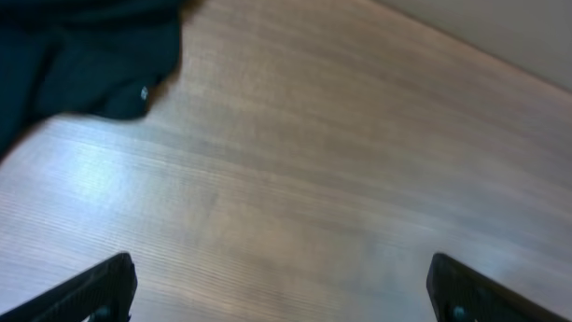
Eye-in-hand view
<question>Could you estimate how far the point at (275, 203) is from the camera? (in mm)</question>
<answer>The depth is 299 millimeters.</answer>
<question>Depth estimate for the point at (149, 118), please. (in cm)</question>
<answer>28.4 centimeters or so.</answer>
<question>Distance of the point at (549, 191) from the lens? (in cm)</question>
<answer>Looks like 38.0 centimeters.</answer>
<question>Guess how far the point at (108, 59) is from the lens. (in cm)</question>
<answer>About 26.1 centimeters from the camera.</answer>
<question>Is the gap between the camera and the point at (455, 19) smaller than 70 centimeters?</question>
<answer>yes</answer>
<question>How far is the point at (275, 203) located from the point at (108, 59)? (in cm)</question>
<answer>About 19.8 centimeters apart.</answer>
